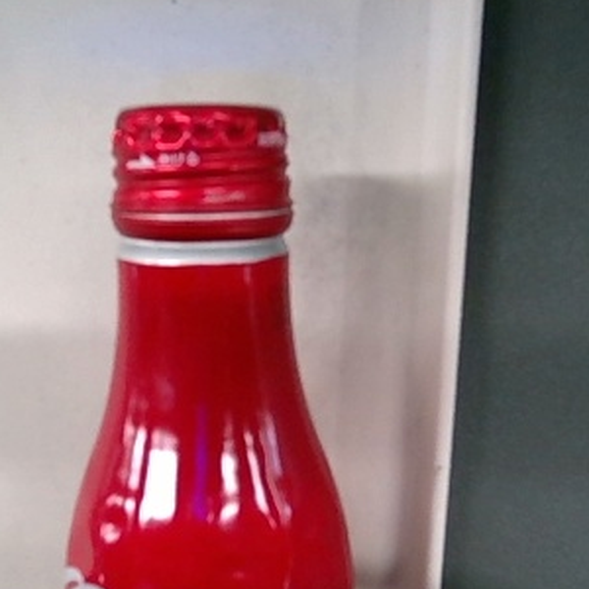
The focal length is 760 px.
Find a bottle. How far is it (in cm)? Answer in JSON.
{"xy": [209, 556], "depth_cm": 11.4}
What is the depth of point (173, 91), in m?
0.17
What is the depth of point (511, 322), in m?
0.17
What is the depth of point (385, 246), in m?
0.17
